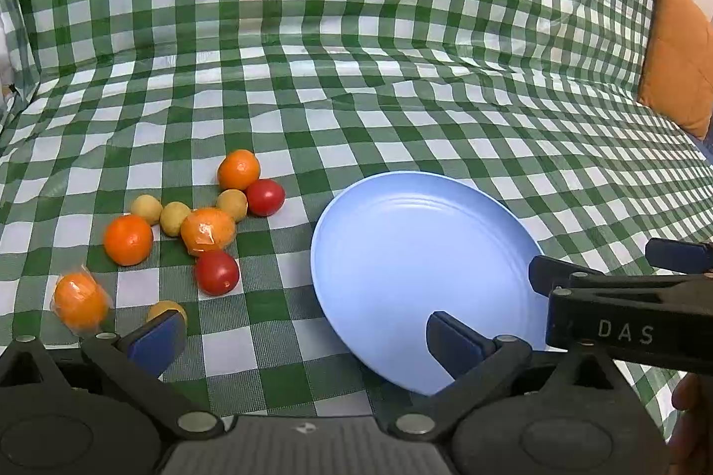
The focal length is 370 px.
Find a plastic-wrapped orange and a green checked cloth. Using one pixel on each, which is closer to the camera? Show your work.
Plastic-wrapped orange: at (206, 228), depth ≈ 26.0 cm
Green checked cloth: at (347, 37), depth ≈ 52.4 cm
Comparison: 26.0 < 52.4
Closer: plastic-wrapped orange
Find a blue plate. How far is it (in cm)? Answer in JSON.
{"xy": [406, 245], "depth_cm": 29.3}
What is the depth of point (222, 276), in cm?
24.3
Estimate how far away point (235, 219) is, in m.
0.293
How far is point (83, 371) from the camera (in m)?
0.076
